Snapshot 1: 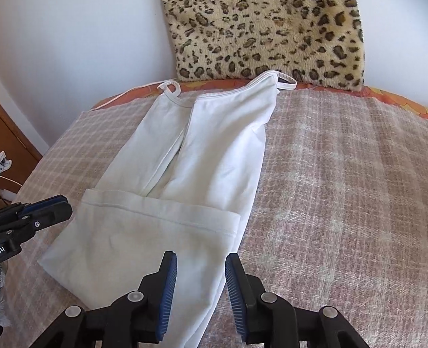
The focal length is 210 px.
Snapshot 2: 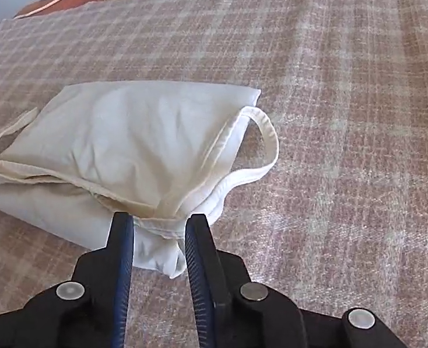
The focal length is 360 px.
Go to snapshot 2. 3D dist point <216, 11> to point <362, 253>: 11.6 inches
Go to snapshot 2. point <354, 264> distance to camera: 7.3 inches
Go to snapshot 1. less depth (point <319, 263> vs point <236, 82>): Point <319, 263>
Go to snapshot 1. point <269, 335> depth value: 2.2 inches
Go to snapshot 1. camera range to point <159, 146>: 9.3 inches
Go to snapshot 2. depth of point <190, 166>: 8.4 inches
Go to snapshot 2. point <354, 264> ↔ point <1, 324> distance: 6.8 inches
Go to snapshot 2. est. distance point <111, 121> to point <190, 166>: 3.0 inches
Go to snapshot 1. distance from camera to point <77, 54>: 21.3 inches
